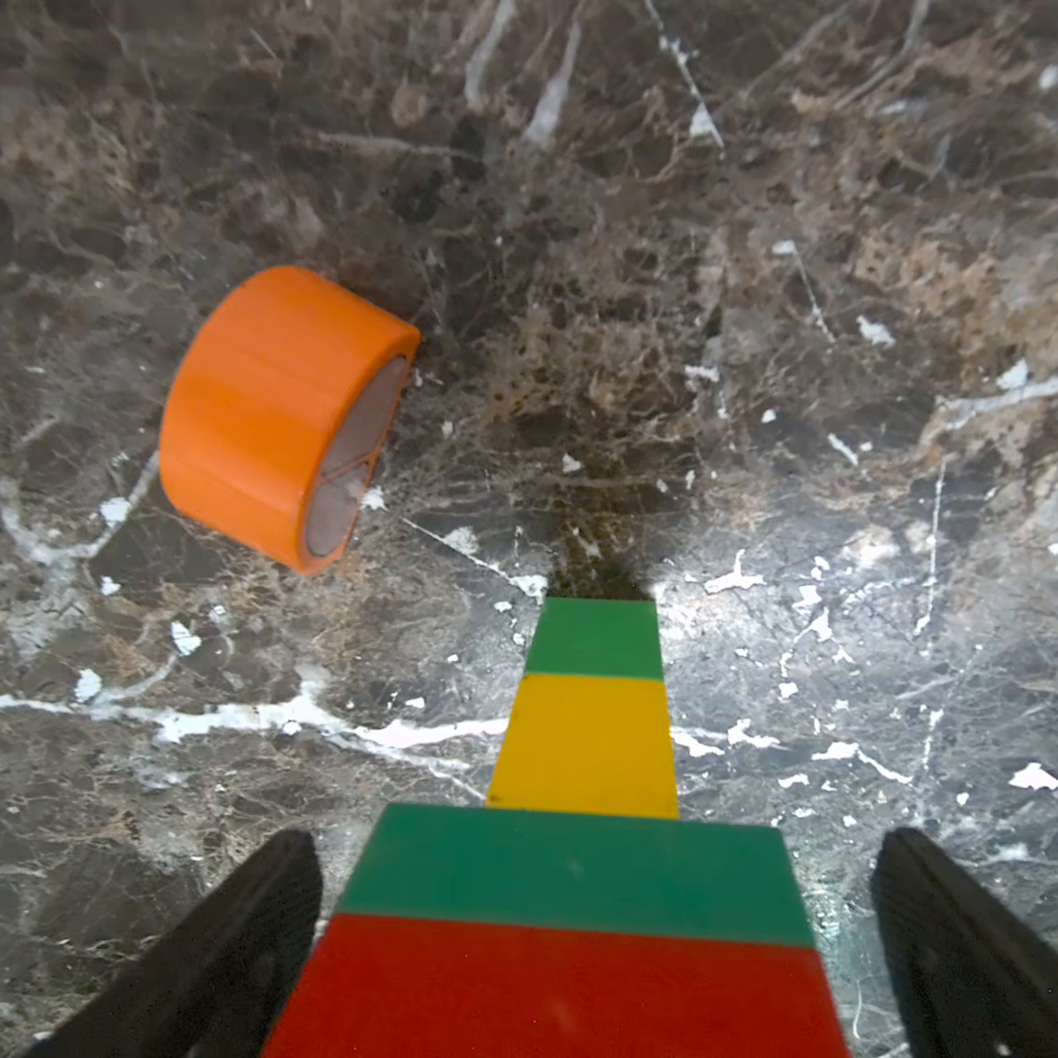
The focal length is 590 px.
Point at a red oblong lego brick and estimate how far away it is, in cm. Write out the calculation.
Location: (407, 986)
Edge pixels: (297, 986), (827, 986)
Apparent size = 827 - 297 = 530 px
True size ≈ 6.1 cm
Depth = focal length × true size / apparent size = 590 × 6.1 / 530 = 6.8 cm
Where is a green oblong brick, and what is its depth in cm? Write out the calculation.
Location: (460, 865)
Edge pixels: (361, 856), (796, 887)
Apparent size = √((796 - 361)² + (887 - 856)²) = 436 px
True size ≈ 6.0 cm
Depth = focal length × true size / apparent size = 590 × 6.0 / 436 = 8.1 cm
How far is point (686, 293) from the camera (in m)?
0.142
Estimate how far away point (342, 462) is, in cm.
13.5
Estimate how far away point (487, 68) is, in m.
0.131
